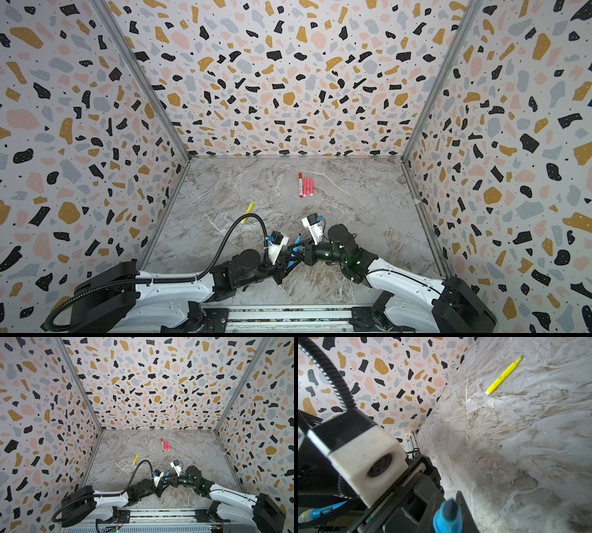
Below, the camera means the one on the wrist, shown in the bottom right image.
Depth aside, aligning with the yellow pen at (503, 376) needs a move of 16.2cm right and 8.2cm up.
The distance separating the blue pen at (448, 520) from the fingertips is 3.1cm.
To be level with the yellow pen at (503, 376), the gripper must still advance 28.3cm.
